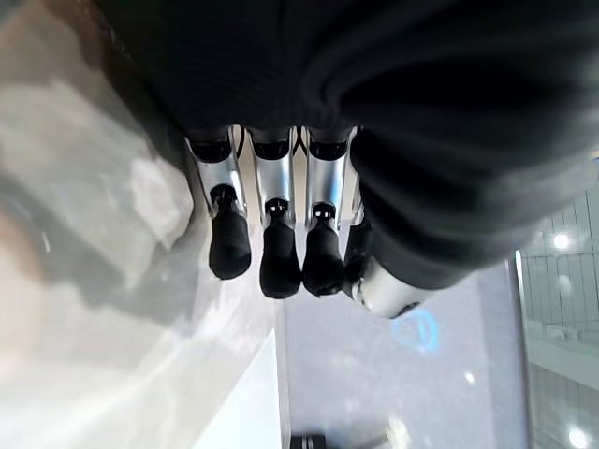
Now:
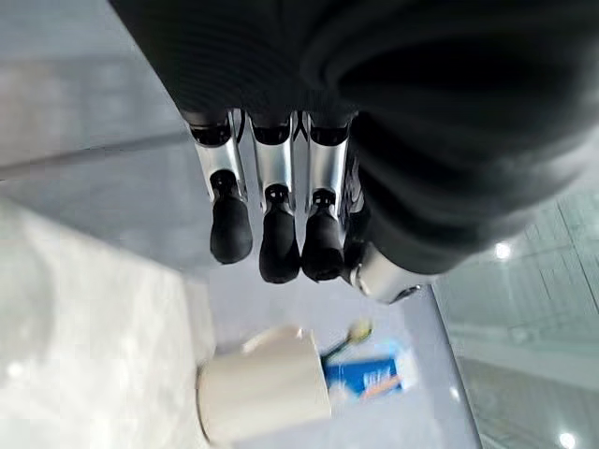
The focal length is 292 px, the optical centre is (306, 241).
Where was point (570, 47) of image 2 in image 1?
on the gripper
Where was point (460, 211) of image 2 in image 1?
on the gripper
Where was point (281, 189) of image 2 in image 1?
moved
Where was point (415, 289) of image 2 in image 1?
on the gripper
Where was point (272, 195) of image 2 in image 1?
moved
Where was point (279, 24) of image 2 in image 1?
on the gripper
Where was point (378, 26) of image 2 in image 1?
on the gripper
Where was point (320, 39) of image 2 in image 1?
on the gripper
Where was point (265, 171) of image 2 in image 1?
moved
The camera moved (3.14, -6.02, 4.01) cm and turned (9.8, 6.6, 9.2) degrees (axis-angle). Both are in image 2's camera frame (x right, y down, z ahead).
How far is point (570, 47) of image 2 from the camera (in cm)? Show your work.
In image 1: it moves with the camera, so can't triangulate
Depth ≈ 4.0 cm
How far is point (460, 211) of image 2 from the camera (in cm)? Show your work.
In image 1: it moves with the camera, so can't triangulate
Depth ≈ 6.2 cm
